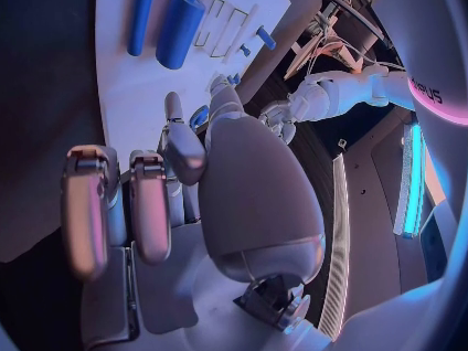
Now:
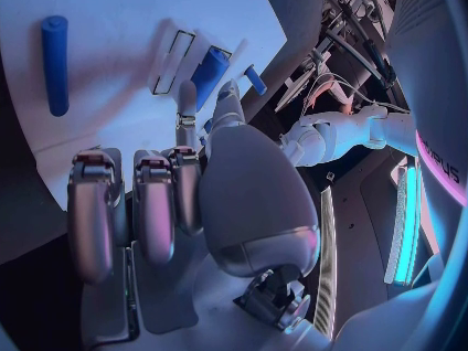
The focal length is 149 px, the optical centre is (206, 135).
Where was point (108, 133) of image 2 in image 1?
[156, 80]
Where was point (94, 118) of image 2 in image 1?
[149, 66]
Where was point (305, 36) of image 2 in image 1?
[307, 0]
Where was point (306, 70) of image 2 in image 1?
[313, 35]
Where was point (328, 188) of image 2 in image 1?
[340, 155]
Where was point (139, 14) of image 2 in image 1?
out of view
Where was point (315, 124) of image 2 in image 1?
[319, 81]
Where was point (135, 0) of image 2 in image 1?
out of view
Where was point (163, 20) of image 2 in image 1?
out of view
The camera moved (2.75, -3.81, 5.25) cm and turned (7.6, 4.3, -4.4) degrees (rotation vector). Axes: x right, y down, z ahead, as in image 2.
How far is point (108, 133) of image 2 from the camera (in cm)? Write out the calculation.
In image 1: (156, 80)
Lens distortion: too large to triangulate
Estimated depth ≈ 14.2 cm
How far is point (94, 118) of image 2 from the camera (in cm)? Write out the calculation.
In image 1: (149, 66)
Lens distortion: too large to triangulate
Estimated depth ≈ 11.4 cm
